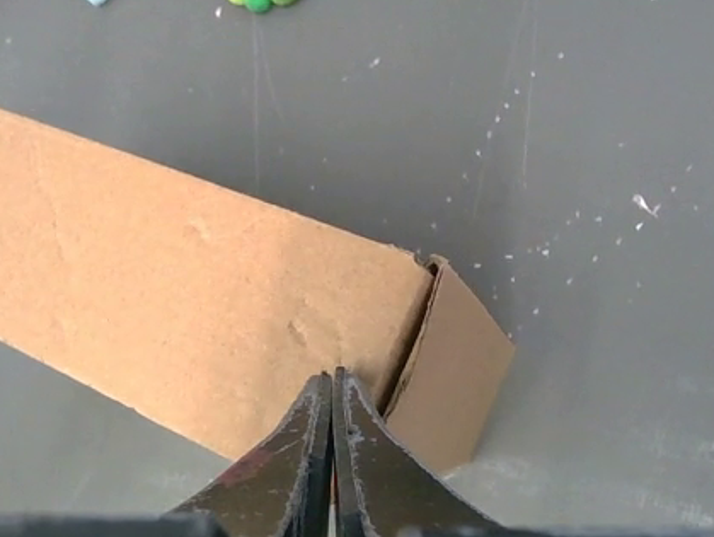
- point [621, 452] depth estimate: 29.5 cm
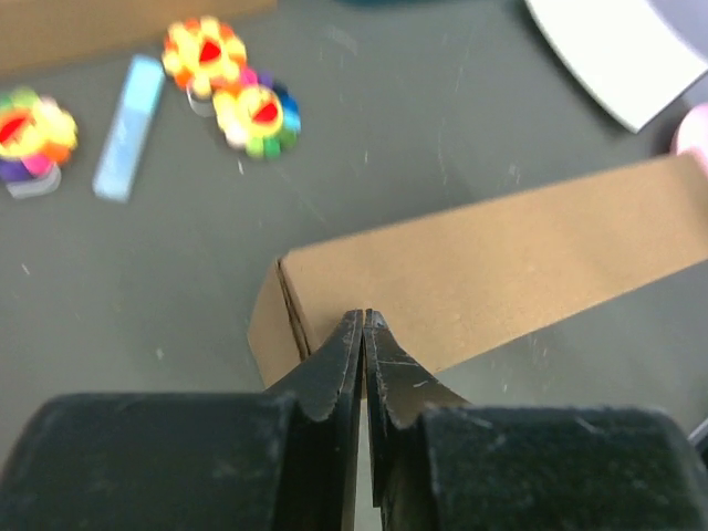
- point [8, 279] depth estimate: 28.9 cm
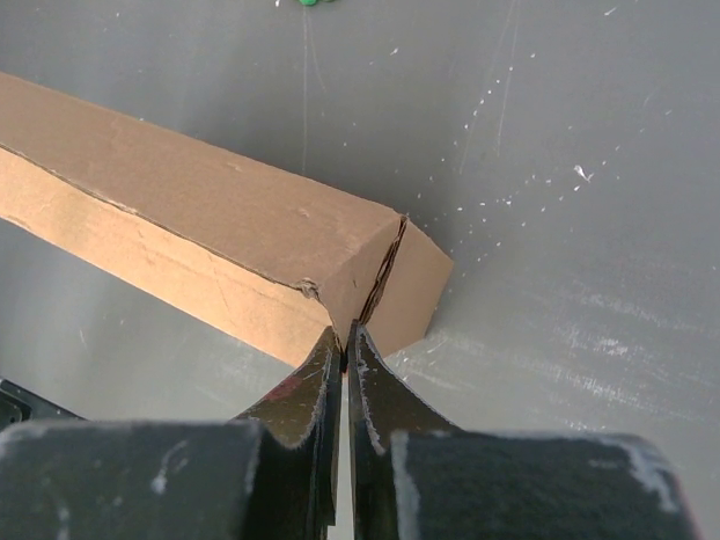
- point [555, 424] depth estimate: 30.0 cm
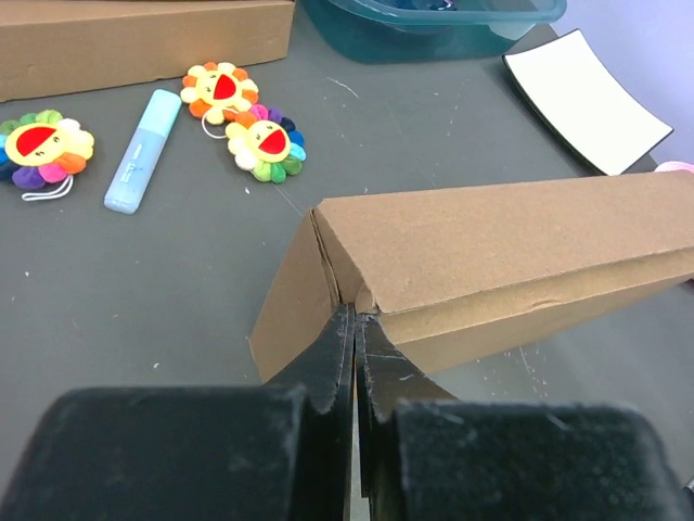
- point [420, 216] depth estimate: 16.9 cm
